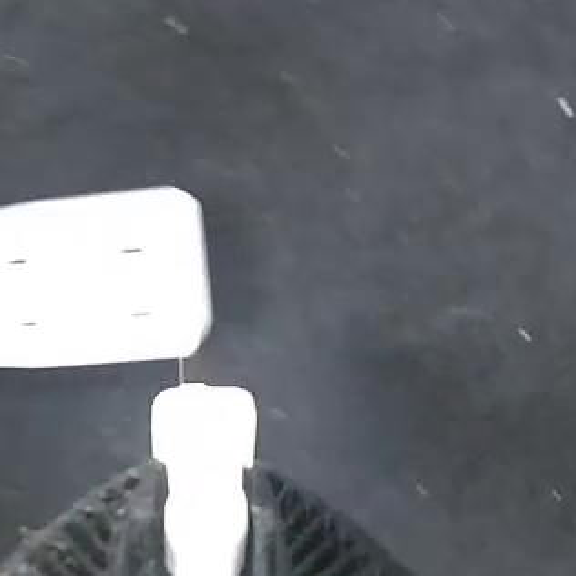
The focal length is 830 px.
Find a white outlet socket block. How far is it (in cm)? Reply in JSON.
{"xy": [66, 277], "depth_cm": 14.9}
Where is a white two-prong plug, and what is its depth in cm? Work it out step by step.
Position in the image: (203, 432)
Edges: (164, 535), (246, 535)
Span in the image = 246 - 164 = 82 px
True span: about 1.2 cm
Distance = focal length * true span / span in the image = 830 * 1.2 / 82 = 12.1 cm
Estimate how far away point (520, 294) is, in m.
0.170
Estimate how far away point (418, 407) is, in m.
0.179
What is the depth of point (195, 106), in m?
0.159
